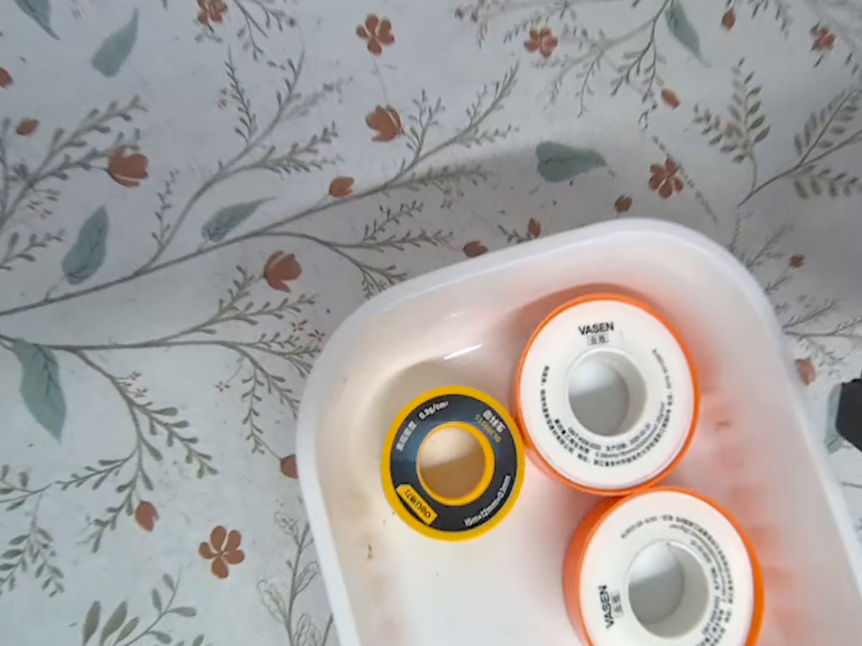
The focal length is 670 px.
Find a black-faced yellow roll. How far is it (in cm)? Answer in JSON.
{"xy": [451, 455], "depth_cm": 25.8}
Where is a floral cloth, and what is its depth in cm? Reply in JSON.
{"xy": [67, 78], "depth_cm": 27.0}
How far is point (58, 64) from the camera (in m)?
0.271
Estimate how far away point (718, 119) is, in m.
0.299
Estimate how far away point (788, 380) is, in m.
0.225
